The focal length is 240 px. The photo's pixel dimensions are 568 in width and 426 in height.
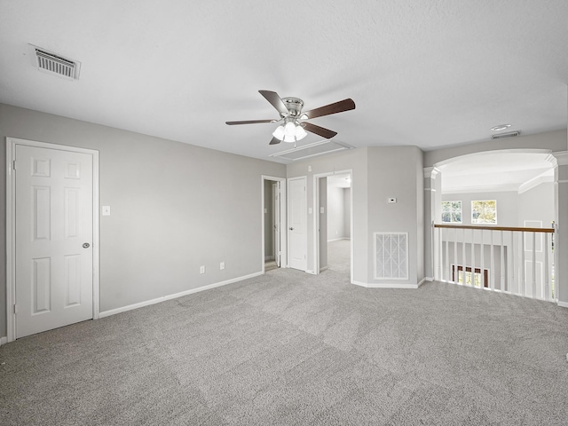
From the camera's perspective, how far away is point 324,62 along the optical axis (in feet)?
5.88

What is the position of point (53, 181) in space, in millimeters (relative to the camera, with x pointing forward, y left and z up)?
(2721, 2623, 359)

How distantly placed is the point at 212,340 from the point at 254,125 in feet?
8.38

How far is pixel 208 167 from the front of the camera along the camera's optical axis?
163 inches

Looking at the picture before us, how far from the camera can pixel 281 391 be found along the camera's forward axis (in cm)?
178

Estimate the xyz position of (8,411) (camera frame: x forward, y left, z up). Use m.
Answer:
(1.62, 1.87, -1.35)

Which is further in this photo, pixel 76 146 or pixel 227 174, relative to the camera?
pixel 227 174

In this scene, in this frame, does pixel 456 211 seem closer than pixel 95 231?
No

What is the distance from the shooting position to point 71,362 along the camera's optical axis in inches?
84.7

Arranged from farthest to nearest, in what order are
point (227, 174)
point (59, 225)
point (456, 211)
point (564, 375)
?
point (456, 211), point (227, 174), point (59, 225), point (564, 375)

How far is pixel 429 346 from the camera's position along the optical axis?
2.35m

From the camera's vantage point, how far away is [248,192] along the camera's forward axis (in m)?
4.81

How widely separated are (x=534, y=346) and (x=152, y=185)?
4827 mm

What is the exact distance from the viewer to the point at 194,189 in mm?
3963

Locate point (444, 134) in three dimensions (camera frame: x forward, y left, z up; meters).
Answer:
(3.49, -2.34, 1.15)

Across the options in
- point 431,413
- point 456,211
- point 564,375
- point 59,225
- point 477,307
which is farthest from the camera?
point 456,211

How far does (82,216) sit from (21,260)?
68 cm

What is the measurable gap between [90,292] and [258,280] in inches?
101

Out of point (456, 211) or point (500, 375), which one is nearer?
point (500, 375)

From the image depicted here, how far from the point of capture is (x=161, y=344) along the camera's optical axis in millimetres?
2430

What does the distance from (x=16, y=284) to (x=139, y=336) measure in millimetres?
1390

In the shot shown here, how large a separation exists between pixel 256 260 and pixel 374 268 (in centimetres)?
229

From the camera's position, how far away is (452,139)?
374cm
